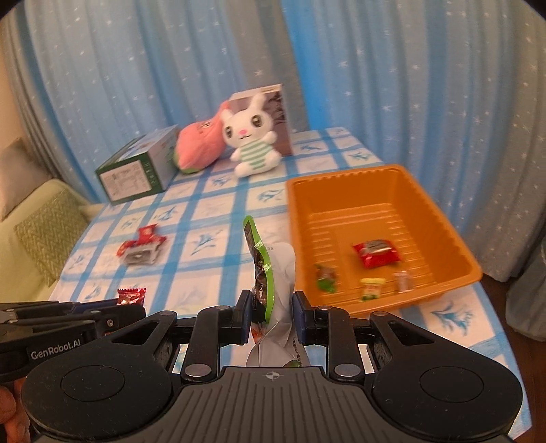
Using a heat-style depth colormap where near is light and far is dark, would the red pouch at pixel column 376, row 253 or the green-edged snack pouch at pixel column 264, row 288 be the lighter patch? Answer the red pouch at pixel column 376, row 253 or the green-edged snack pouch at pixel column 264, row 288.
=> The green-edged snack pouch
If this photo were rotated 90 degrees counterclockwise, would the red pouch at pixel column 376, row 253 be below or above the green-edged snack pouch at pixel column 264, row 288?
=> Above
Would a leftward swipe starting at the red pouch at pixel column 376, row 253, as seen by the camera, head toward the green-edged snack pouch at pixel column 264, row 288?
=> Yes
